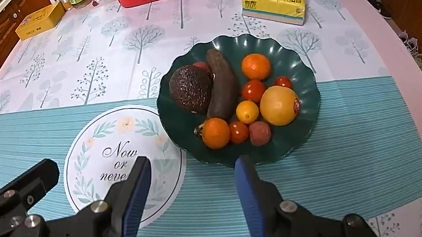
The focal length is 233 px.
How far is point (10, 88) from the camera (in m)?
0.496
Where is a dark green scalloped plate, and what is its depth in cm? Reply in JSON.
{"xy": [302, 72], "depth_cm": 33.2}
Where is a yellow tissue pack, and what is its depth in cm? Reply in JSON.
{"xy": [274, 2], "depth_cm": 41.6}
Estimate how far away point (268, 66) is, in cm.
33.4
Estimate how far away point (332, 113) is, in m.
0.305
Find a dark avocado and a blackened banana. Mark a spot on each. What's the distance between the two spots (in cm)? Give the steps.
Dark avocado: at (191, 89), depth ≈ 31.3 cm
Blackened banana: at (222, 85), depth ≈ 32.3 cm
Gap across the image ≈ 4.4 cm
Depth gap = 32.3 - 31.3 = 1.0 cm
Straight-line distance = √(gap across the image² + depth gap²) = √(4.4² + 1.0²) = 4.5 cm
